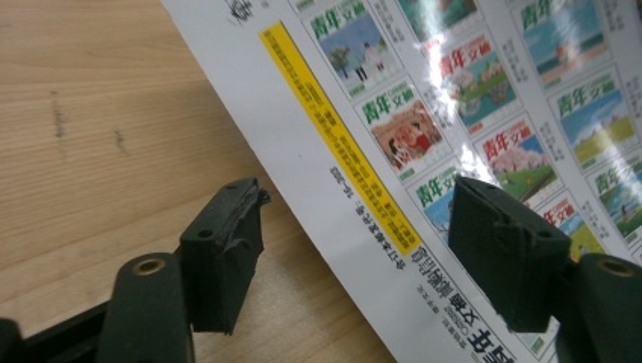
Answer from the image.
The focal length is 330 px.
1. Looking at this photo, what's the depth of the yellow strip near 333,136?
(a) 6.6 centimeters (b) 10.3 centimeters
b
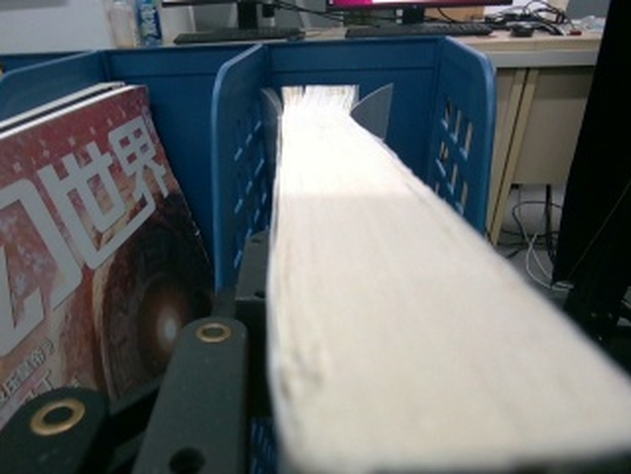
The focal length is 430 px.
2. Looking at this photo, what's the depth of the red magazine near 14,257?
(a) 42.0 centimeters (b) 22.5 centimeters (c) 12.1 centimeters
c
